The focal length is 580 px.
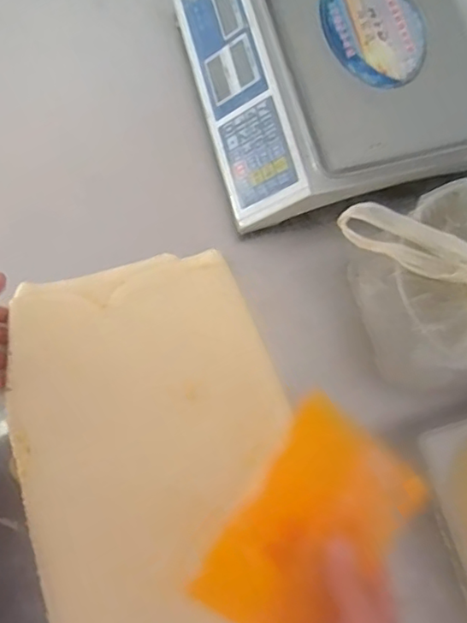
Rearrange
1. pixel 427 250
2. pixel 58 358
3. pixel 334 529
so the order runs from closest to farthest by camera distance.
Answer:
pixel 334 529 < pixel 427 250 < pixel 58 358

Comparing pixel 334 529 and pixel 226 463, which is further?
pixel 226 463

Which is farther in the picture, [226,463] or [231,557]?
[226,463]

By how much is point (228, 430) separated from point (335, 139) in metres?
0.359

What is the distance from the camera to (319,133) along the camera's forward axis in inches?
24.84

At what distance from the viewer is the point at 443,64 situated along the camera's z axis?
0.652m

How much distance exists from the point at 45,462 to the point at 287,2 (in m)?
0.602

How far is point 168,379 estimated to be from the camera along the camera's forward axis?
70.8cm

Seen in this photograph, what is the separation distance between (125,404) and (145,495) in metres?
0.115

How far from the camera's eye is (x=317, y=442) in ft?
1.622

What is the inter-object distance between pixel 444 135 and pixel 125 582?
615 mm

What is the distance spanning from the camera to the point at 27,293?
642 mm

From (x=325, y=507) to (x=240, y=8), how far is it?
1.801 feet

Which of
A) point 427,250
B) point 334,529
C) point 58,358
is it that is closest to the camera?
point 334,529

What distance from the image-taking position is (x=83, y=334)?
0.672 meters

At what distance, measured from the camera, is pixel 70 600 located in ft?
2.202

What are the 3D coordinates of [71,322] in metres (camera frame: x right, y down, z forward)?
(-0.190, 0.013, 0.662)

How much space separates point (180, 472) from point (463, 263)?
399 mm

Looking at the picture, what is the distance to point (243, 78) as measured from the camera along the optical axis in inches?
26.49

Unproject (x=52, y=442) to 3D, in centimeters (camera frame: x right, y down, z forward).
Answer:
(-22.0, 15.9, 69.0)

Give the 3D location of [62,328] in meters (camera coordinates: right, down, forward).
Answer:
(-0.200, 0.020, 0.663)

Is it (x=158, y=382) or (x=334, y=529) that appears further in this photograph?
(x=158, y=382)

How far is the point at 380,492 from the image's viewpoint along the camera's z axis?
1.541 feet
